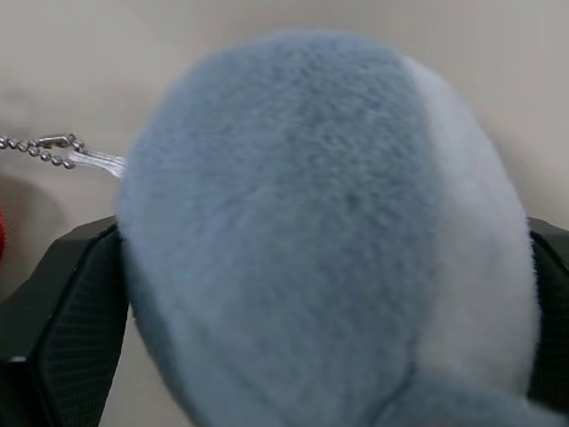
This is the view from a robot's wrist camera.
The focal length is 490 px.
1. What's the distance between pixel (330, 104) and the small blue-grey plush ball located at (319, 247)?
0.022 m
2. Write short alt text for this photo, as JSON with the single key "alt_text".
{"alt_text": "Close-up of a blue-grey and white plush toy with a ball chain, between black gripper fingers"}
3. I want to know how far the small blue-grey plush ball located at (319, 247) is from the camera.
0.064 m
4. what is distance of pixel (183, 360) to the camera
0.072 m
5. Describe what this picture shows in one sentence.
A fuzzy blue-grey and white plush toy with a metal ball chain attached sits close to the camera between two dark gripper fingers, above a pale surface.
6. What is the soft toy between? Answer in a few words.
Two black gripper fingers
